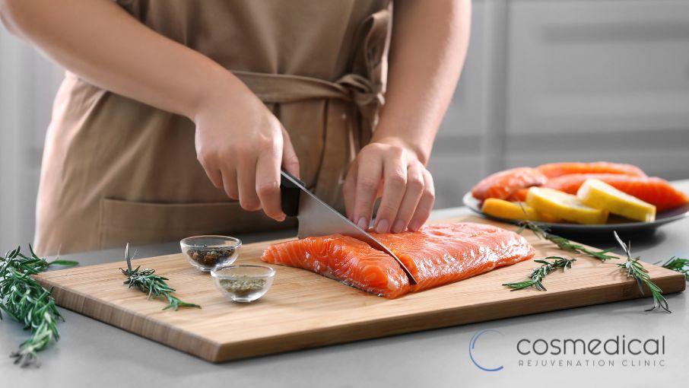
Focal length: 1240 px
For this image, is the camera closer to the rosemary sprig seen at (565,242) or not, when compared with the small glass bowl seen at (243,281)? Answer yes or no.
no
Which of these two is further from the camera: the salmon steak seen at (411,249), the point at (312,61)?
the point at (312,61)
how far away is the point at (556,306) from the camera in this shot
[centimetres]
109.7 centimetres
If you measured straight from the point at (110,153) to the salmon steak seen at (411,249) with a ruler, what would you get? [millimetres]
390 millimetres
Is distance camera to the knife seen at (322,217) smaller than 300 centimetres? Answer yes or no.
yes
